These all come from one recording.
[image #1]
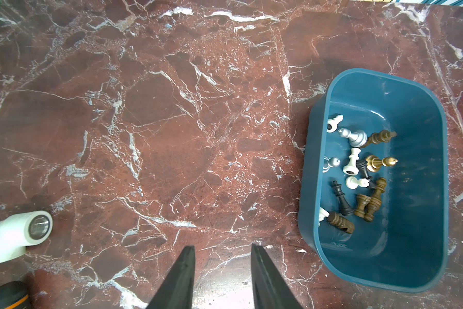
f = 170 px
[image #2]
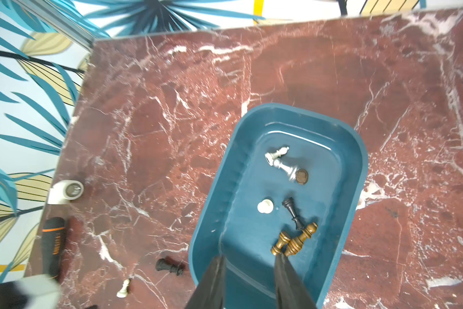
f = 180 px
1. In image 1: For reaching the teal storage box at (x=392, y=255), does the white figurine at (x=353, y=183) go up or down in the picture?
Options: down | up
down
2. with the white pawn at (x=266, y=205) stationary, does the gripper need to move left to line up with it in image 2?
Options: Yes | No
No
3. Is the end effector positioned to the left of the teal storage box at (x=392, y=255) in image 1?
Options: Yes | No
Yes
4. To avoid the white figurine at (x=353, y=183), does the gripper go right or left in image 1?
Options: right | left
left
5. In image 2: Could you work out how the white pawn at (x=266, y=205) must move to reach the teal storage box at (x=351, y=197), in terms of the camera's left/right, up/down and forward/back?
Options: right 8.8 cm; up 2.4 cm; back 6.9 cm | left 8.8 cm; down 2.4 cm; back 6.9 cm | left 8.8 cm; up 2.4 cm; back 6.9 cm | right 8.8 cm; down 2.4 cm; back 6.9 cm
right 8.8 cm; up 2.4 cm; back 6.9 cm
